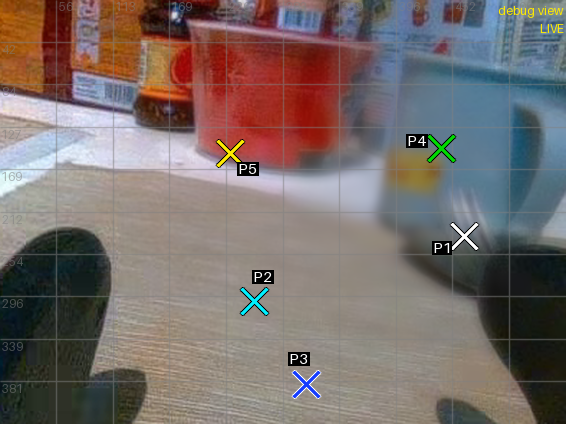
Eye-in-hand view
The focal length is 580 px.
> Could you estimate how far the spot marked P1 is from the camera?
The camera is 22.4 cm from the spot marked P1.
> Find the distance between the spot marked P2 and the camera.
It's roughly 17.7 cm from the lens.
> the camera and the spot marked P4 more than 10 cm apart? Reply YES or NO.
YES
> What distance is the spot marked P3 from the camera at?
It's roughly 13.9 cm from the lens.
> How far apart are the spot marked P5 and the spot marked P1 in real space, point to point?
Approximately 17.3 cm.
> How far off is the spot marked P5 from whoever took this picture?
Around 35.7 cm.
